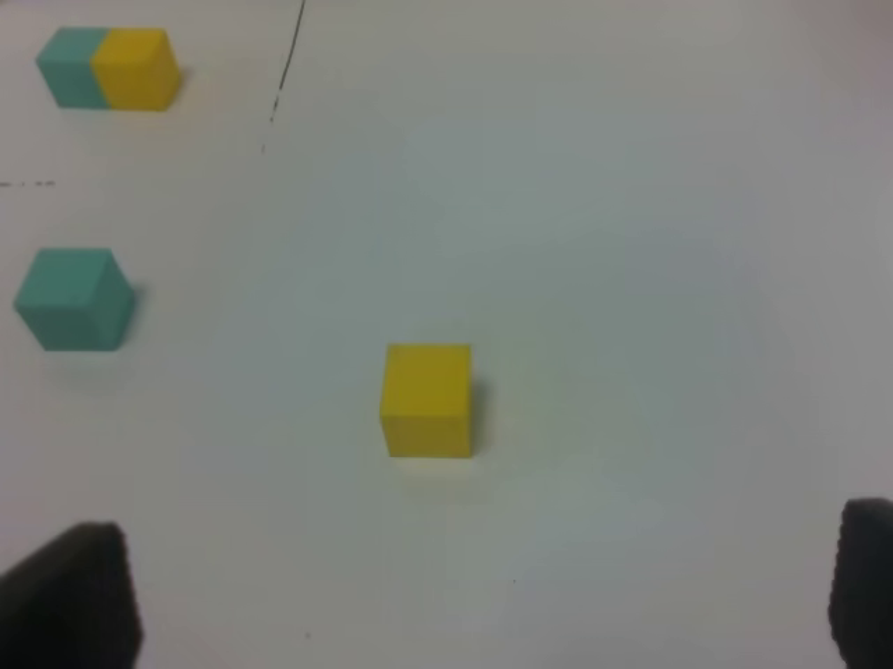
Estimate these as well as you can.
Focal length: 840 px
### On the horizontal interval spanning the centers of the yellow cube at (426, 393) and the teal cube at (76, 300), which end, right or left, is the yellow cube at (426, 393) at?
right

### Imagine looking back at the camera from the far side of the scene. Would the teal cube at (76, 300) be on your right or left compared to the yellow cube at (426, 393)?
right

